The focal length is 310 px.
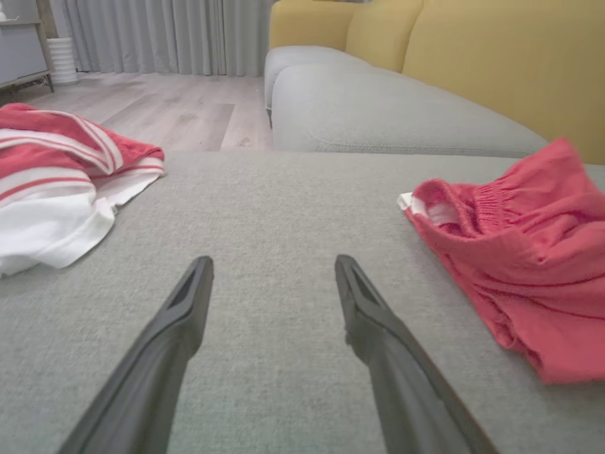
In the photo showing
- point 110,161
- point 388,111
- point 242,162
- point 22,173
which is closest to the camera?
point 22,173

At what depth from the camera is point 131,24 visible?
301.2 centimetres

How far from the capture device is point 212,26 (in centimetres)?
312.6

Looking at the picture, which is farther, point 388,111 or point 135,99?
point 135,99

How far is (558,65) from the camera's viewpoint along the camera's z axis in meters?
0.74

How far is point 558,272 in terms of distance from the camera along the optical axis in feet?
0.56

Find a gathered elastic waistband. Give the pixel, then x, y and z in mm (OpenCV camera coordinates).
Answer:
(490, 195), at (133, -22, 230)

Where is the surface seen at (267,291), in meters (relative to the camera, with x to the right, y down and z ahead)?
(-0.021, 0.040, 0.187)

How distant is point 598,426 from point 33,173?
14.32 inches

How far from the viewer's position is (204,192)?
0.927 ft

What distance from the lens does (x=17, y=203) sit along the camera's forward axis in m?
0.19

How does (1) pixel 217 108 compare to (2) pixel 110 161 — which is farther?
(1) pixel 217 108

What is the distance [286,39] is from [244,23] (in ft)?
3.14

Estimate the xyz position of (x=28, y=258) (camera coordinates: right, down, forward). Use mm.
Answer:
(-176, 20, 178)

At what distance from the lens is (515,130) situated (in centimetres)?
69.7

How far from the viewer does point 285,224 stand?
9.69 inches

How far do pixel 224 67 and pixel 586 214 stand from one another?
12.178ft

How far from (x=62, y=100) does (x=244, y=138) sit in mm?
1585
